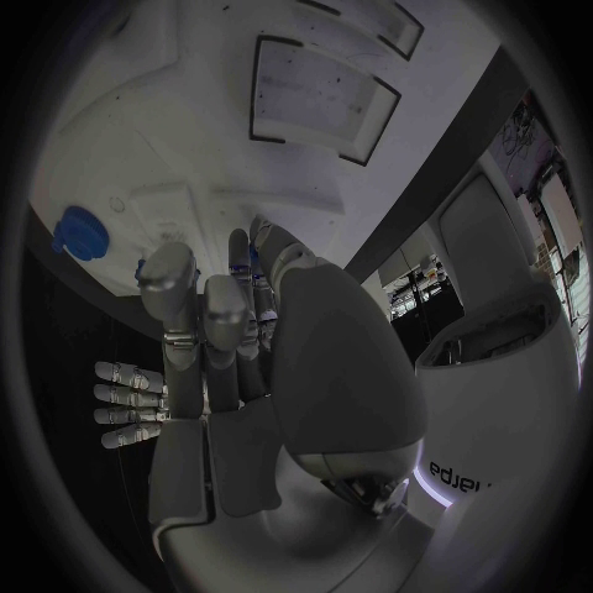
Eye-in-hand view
Input: distance from camera to the surface at <266, 162> in millimetres? No need to be exact. Answer in JSON.
Output: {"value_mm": 95}
Input: what is distance between the surface at <339, 120> and the surface at <210, 226>
(in millimetres) No need to be exact. Answer in JSON.
Output: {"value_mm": 116}
Input: What's the camera depth reading for the surface at <330, 146> in millimetres? No need to be exact. Answer in JSON.
Output: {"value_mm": 74}
Input: Could you tell me how far apart the surface at <266, 162> and the surface at <330, 146> really are in millimetres? No need to be exact. Answer in JSON.
Output: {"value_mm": 44}
Input: The surface at <339, 120>: more than 100 mm from the lens or not? Answer in JSON.
Output: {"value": false}
Input: The surface at <410, 340> vs the surface at <210, 226>: how much deeper into the scene is the first in millimetres? No need to be exact. Answer in JSON.
Output: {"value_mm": 871}
